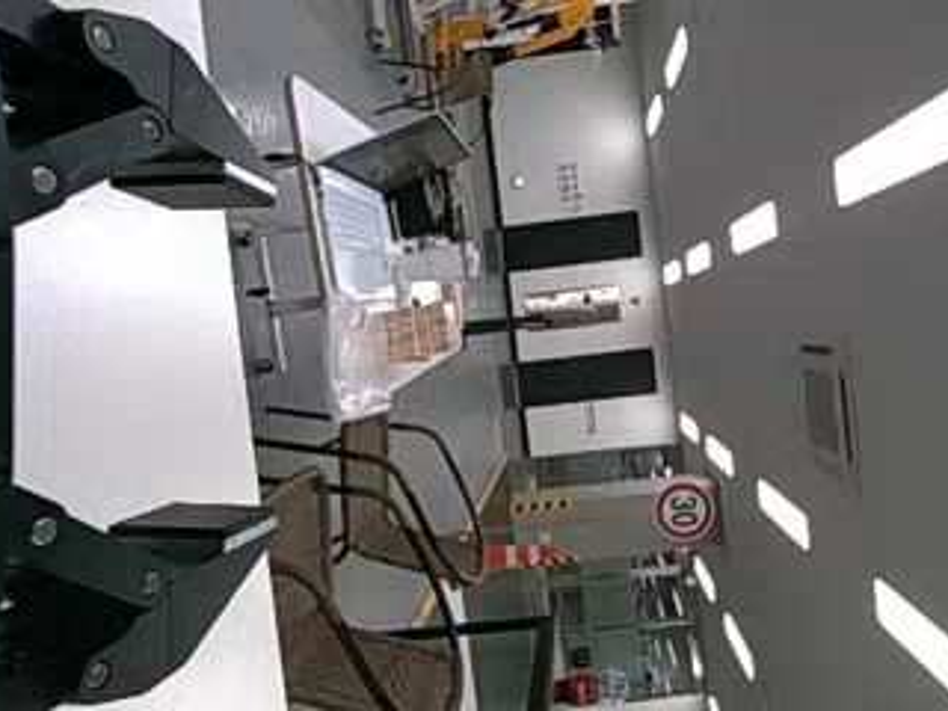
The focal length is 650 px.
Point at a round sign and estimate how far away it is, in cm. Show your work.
Location: (682, 505)
Edge pixels: (685, 484), (685, 540)
Span in pixels = 540 - 484 = 56 px
True span ≈ 43.6 cm
Depth = focal length * true span / span in pixels = 650 * 43.6 / 56 = 506.1 cm
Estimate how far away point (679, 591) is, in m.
10.869
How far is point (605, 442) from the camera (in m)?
9.615
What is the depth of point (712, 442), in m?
7.974
